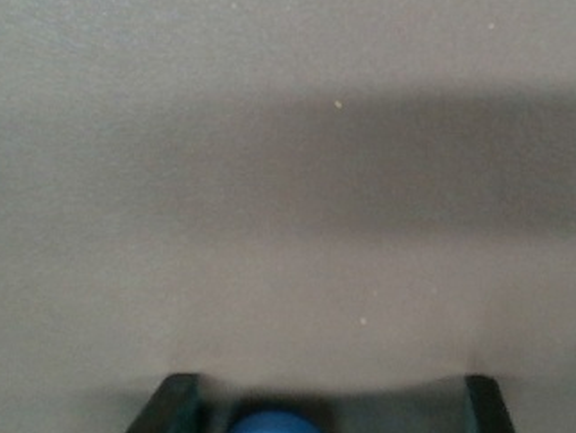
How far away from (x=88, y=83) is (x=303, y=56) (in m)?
0.043

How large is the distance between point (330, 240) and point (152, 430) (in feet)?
0.162

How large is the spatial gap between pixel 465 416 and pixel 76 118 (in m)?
0.102

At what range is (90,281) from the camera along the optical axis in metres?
0.155

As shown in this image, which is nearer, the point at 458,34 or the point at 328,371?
the point at 458,34

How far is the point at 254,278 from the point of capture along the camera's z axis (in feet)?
0.492

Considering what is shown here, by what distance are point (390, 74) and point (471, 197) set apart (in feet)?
0.100

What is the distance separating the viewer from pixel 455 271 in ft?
0.473

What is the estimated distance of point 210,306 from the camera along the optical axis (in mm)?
153

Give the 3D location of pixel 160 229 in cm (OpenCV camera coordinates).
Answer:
(-2.6, 0.2, 15.0)

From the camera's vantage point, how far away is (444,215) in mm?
141

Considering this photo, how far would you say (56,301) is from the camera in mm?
157

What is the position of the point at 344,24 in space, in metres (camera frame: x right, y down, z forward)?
(0.011, -0.038, 0.133)

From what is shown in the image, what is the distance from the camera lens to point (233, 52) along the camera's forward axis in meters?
0.138

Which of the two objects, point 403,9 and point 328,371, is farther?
point 328,371

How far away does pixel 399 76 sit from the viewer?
0.135 meters

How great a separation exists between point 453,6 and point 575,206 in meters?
0.048

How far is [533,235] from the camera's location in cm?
14.0

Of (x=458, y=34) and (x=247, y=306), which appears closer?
(x=458, y=34)

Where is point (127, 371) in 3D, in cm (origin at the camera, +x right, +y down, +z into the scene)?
(-3.4, 3.3, 16.0)

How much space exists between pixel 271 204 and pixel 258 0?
0.135ft
